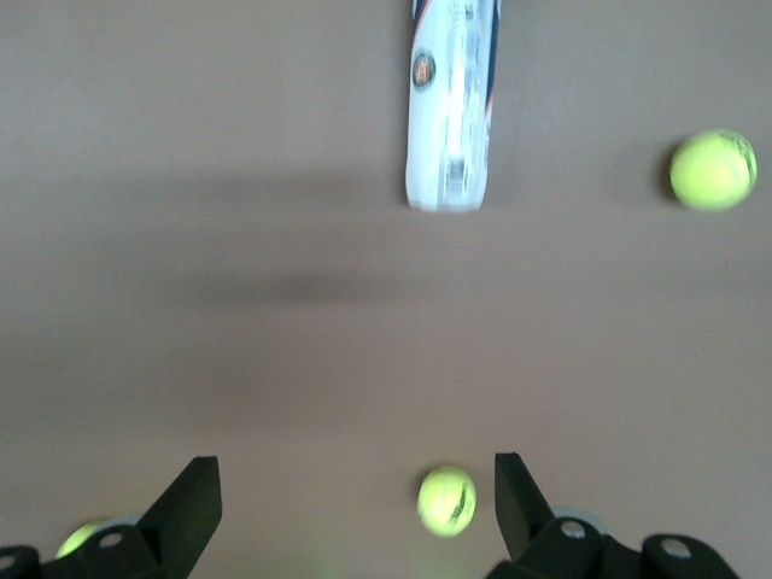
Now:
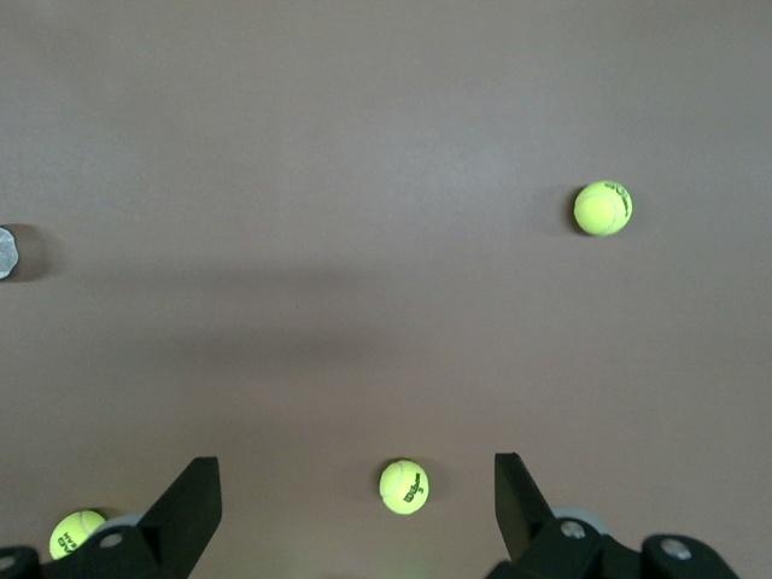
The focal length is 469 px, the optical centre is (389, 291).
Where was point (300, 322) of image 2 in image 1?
[320, 318]
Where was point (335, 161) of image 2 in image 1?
[355, 114]
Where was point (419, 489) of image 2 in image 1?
[465, 506]
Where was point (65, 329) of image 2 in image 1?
[43, 332]
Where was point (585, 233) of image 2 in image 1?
[683, 205]
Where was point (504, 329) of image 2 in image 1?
[569, 321]
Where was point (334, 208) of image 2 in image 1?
[356, 177]
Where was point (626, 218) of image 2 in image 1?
[749, 187]
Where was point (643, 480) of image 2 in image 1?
[723, 485]
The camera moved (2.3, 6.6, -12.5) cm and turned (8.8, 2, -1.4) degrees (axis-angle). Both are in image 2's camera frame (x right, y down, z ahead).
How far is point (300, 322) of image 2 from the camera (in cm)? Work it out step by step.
In image 1: (320, 318)
Lens distortion: small
Without the rotation = (320, 318) rotated by (-8.8, -2, 1.4) degrees = (300, 390)
Disparity in y = 390 - 322 = 68 px
Pixels from centre = 390 - 291 = 99 px
Depth = (focal length * move down - pixels from centre * move ahead) / disparity = (469 * 6.6 - 99 * (-12.5)) / 68 = (3095.4 - (-1237.5)) / 68 = 4332.9 / 68 = 63.7 cm
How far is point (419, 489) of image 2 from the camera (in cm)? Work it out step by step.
In image 1: (465, 506)
Lens distortion: small
Without the rotation = (465, 506) rotated by (-8.8, -2, 1.4) degrees = (448, 601)
Disparity in y = 601 - 489 = 112 px
Pixels from centre = 601 - 291 = 310 px
Depth = (focal length * move down - pixels from centre * move ahead) / disparity = (469 * 6.6 - 310 * (-12.5)) / 112 = (3095.4 - (-3875)) / 112 = 6970.4 / 112 = 62.2 cm
